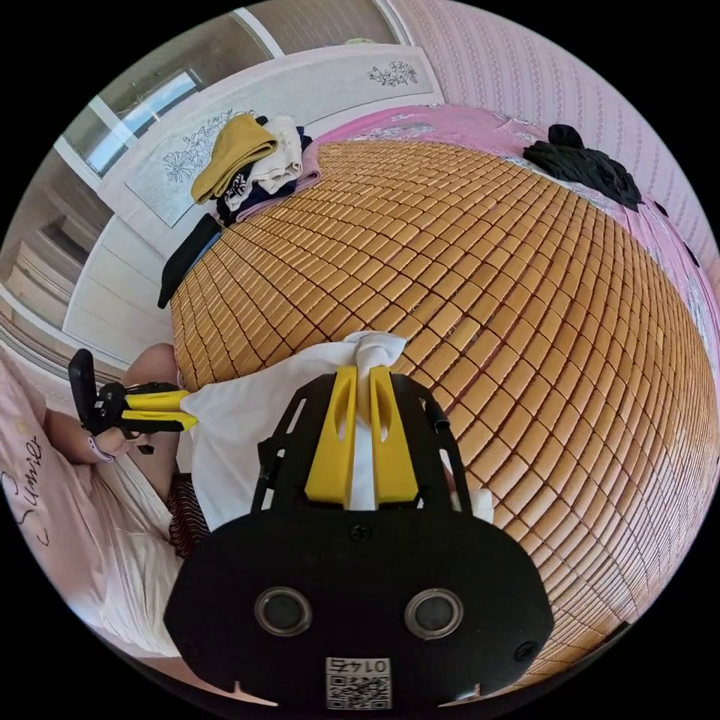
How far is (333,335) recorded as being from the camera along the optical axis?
22.5cm

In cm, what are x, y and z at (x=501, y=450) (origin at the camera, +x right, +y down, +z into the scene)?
(12.1, 7.0, 14.5)

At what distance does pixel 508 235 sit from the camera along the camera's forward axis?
0.21 meters

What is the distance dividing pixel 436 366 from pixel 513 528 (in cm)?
16.4

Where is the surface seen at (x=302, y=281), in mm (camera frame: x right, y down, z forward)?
(-75, -116, 272)

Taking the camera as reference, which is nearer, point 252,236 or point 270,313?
point 270,313

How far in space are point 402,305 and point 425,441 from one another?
0.17 m

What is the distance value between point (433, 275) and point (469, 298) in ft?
0.16

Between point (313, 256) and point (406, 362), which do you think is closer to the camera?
point (406, 362)

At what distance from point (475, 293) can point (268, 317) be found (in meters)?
0.26

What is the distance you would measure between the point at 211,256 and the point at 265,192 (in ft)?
0.73

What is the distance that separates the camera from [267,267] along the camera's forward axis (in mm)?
314

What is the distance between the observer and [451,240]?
22.8 centimetres

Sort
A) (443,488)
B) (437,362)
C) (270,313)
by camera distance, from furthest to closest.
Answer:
1. (270,313)
2. (437,362)
3. (443,488)

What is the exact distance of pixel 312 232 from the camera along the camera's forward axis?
1.030 ft

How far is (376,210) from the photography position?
0.942ft

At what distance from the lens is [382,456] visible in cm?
6.9

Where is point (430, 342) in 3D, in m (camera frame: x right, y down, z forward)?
(0.070, -0.022, 0.191)

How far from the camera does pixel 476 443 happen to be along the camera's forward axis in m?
0.15

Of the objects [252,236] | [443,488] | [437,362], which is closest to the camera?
[443,488]

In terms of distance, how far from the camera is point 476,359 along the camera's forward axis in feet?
0.57

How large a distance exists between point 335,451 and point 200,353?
1.160 feet

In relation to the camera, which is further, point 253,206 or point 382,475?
point 253,206
